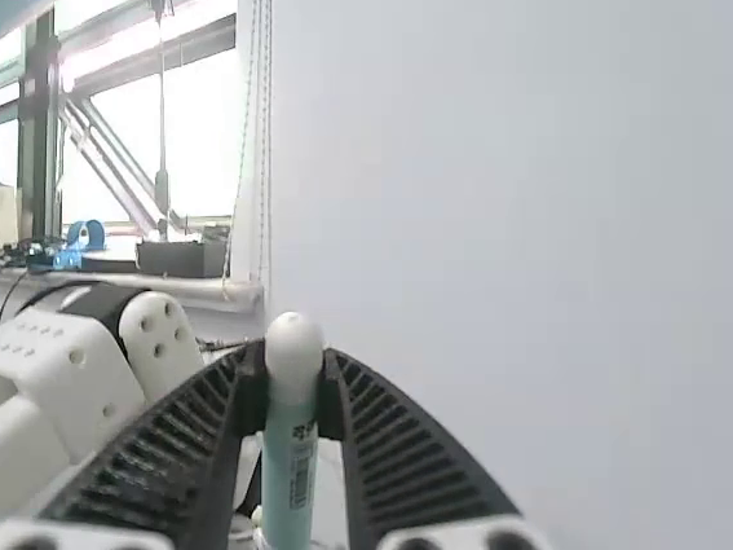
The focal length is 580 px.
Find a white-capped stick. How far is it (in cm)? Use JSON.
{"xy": [292, 458], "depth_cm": 12.9}
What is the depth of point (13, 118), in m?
1.264
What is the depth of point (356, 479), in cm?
8.8
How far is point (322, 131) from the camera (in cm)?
63.5
